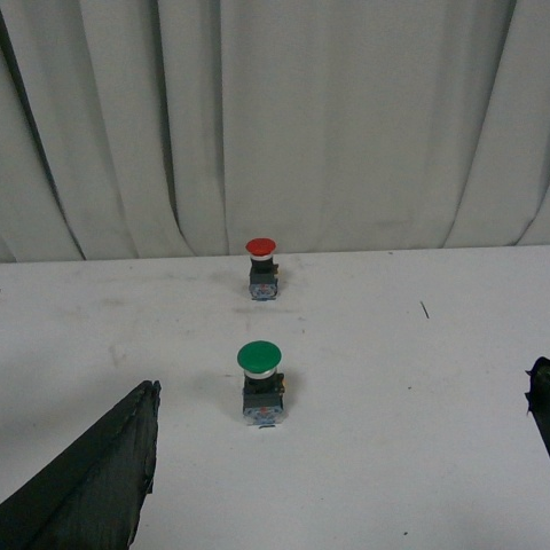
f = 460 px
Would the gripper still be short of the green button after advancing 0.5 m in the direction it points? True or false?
false

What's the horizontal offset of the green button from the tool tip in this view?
left: 0.035 m

